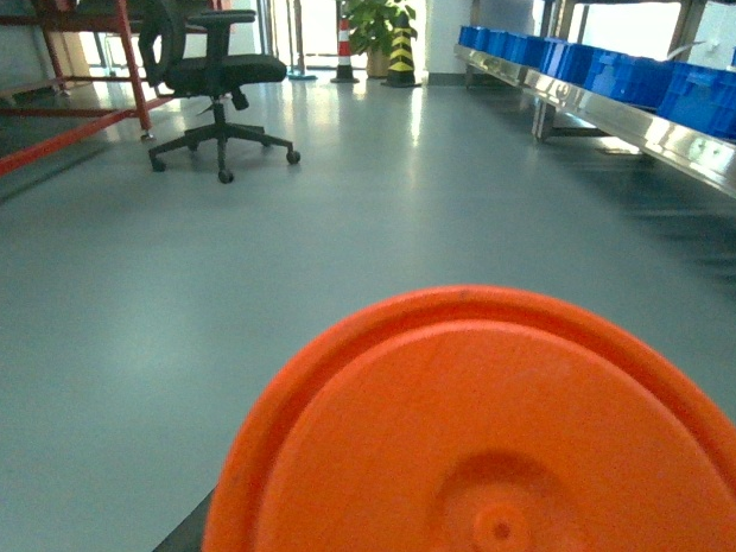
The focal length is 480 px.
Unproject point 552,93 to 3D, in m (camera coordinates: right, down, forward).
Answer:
(0.809, -0.805, 2.079)

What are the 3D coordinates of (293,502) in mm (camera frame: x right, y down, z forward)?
(-12, 37, 77)

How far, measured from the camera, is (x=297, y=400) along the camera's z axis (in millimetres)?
81

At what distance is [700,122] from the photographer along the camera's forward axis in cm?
125.8

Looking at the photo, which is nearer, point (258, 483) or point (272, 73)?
point (258, 483)

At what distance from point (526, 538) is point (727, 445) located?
0.120ft

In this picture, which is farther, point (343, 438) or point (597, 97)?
point (597, 97)

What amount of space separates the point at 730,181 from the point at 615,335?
51.14 inches

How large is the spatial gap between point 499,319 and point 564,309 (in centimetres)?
1.1

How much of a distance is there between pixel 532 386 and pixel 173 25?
2.146 meters

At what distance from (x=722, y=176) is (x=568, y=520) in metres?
1.334

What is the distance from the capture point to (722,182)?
110.2cm

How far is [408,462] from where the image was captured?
7.7 centimetres

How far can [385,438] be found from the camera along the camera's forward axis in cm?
7.8

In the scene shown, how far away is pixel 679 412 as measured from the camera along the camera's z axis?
2.98 inches

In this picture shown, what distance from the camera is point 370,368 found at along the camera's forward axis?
0.081 meters

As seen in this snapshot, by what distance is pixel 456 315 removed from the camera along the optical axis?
82 millimetres

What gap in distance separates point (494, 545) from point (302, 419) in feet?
0.120

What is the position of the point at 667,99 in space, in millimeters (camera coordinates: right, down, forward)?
(889, -527, 1391)

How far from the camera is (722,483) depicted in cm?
7.4

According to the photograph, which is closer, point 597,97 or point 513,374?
point 513,374
